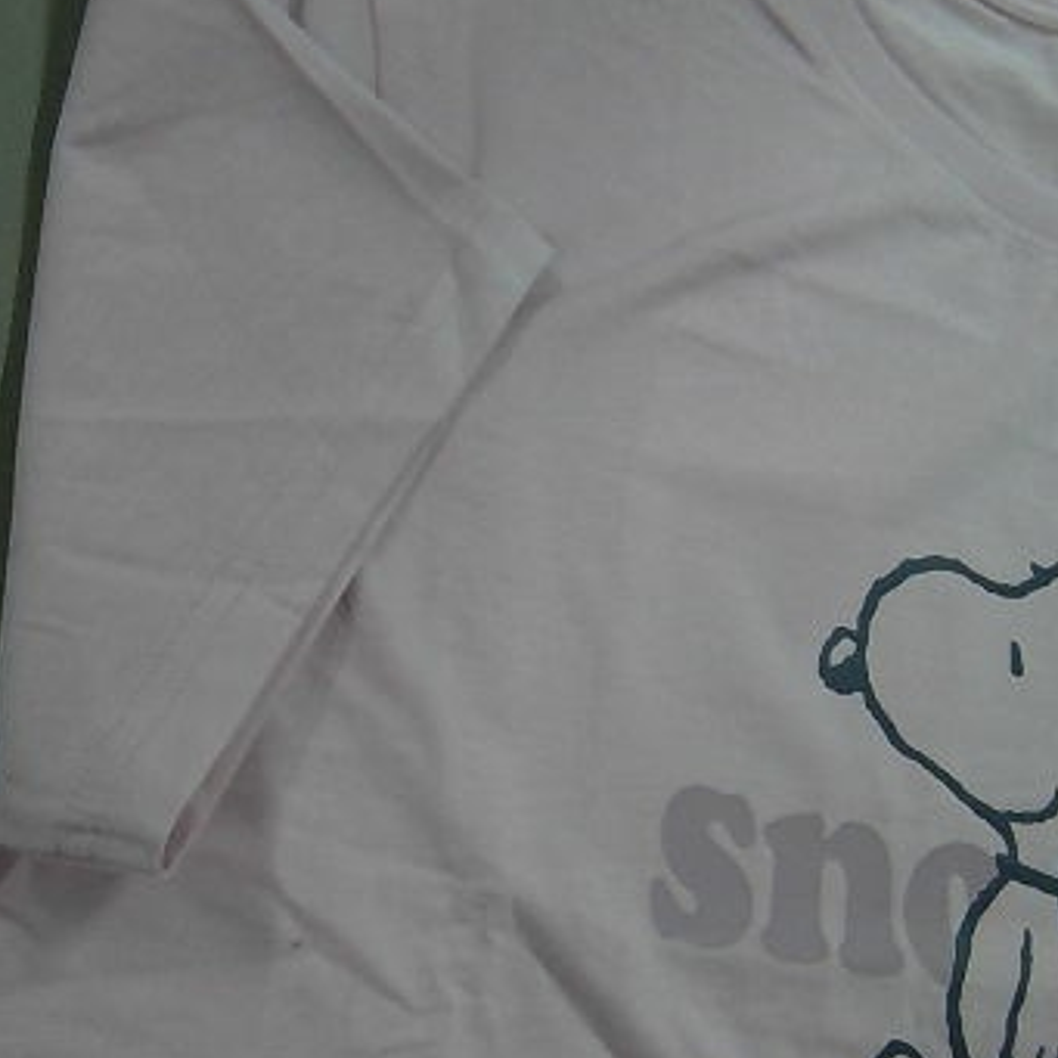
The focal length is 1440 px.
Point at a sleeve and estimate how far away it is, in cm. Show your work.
Position in the image: (280, 286)
Endpoints: (29, 361), (450, 414)
Size in pixels = √((450 - 29)² + (414 - 361)²) = 424 px
Physical size ≈ 9.1 cm
Distance = focal length · physical size / size in pixels = 1440 · 9.1 / 424 = 30.9 cm
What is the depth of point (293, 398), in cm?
30.4
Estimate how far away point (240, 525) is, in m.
0.29
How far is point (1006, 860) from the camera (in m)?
0.35
